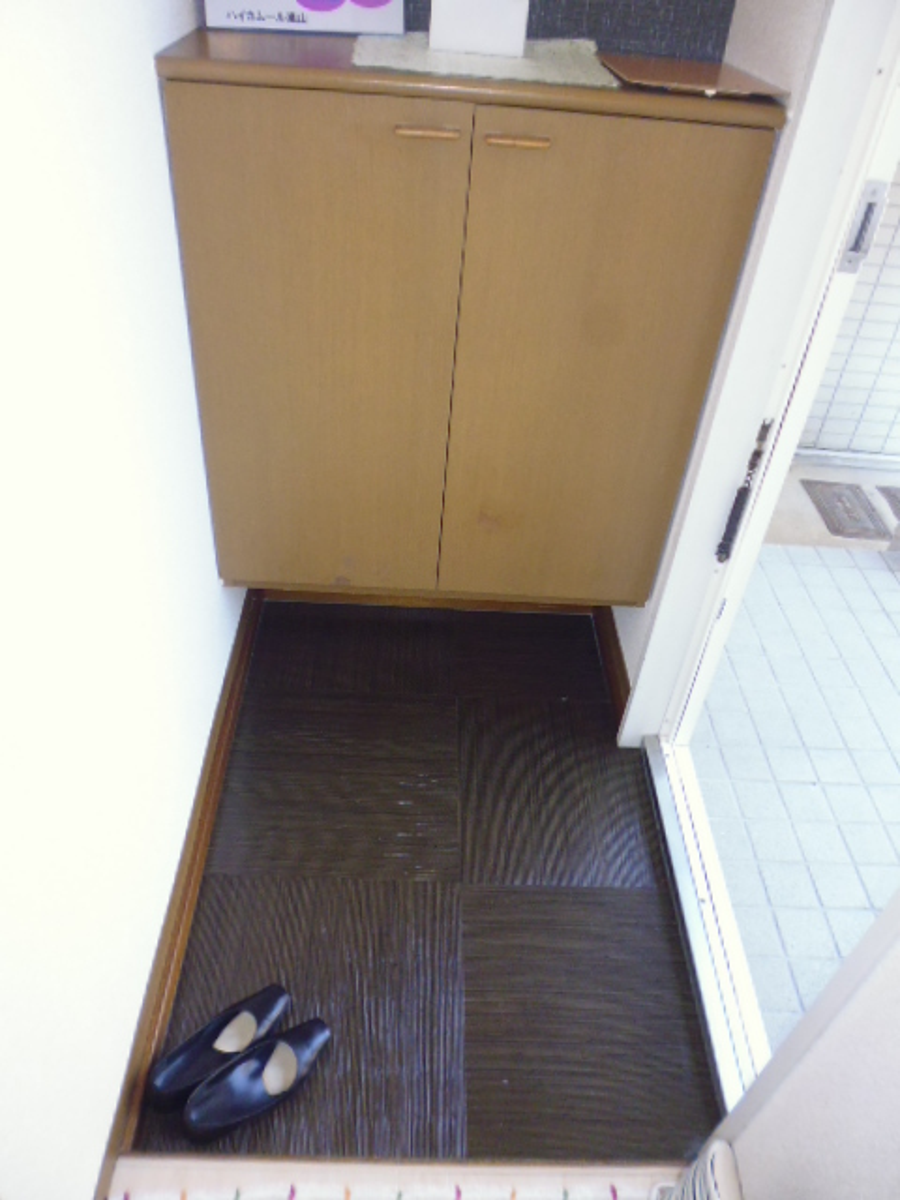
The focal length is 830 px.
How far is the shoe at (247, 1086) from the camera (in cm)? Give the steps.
Opposite edges: (185, 1130), (330, 1031)
Real span parallel to the image plane ≈ 25.5 cm
Span in the image = √((330 - 185)² + (1130 - 1031)²) = 176 px
Depth = focal length · real span / span in the image = 830 · 25.5 / 176 = 120.3 cm
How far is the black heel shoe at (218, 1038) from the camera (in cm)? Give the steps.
Opposite edges: (147, 1100), (284, 988)
Real span parallel to the image plane ≈ 27.2 cm
Span in the image = √((284 - 147)² + (1100 - 988)²) = 177 px
Depth = focal length · real span / span in the image = 830 · 27.2 / 177 = 127.5 cm
